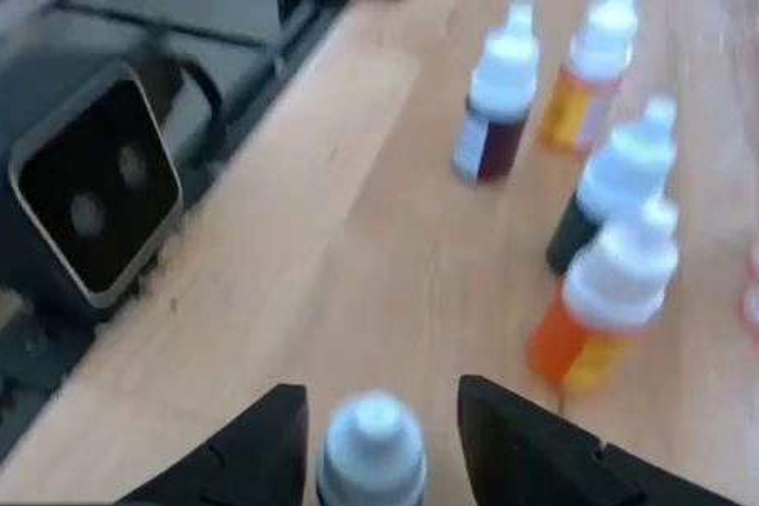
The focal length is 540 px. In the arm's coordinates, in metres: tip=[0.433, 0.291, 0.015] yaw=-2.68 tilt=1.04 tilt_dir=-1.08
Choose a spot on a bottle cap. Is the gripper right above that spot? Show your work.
Bottle cap: at (628, 167)
Where the gripper would land: (383, 427)
Offset right in the picture: about 0.054 m
Offset up in the picture: about 0.041 m
Picture right, in the arm's axes = (cos(yaw), sin(yaw)) = (cos(-2.68), sin(-2.68)) = (-0.895, -0.445)
Picture up, in the arm's axes = (-sin(yaw), cos(yaw)) = (0.445, -0.895)
Move = offset right * picture right + offset up * picture up = 0.054 * (-0.895, -0.445) + 0.041 * (0.445, -0.895) = (-0.030, -0.061) m
Target = tip + move = (0.433, 0.291) + (-0.030, -0.061) = (0.403, 0.230) m
Distance to move = sqrt((-0.030)^2 + (-0.061)^2) = 0.068 m
Lined up (within 0.02 m)? 0.068 >= 0.02, so no
